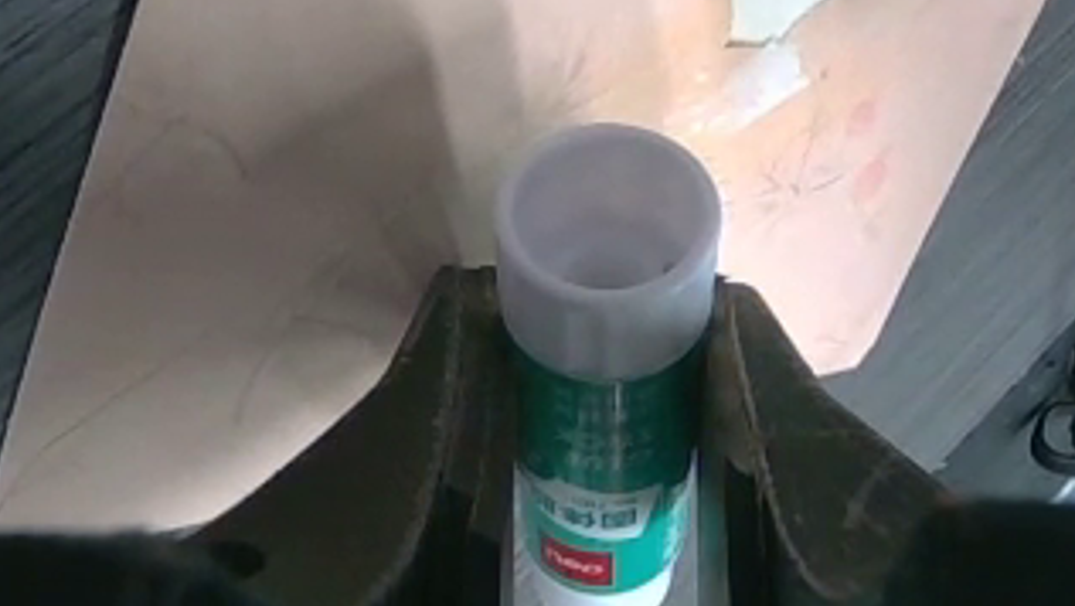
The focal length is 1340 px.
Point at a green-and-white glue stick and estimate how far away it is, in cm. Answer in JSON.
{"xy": [610, 212], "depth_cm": 11.3}
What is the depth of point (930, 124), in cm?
21.4
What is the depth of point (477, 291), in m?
0.134
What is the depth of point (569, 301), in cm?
10.7
